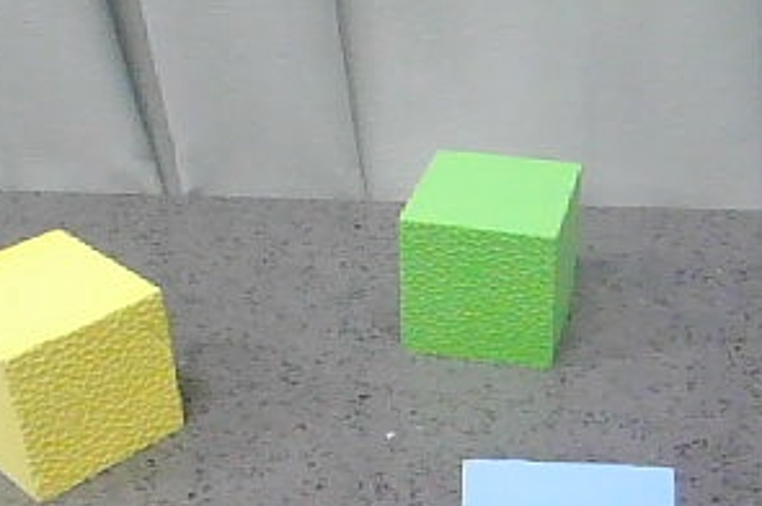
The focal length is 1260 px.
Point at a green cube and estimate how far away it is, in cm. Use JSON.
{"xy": [492, 220], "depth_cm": 47.1}
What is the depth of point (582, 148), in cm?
59.6
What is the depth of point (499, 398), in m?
0.484
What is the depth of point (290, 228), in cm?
58.7
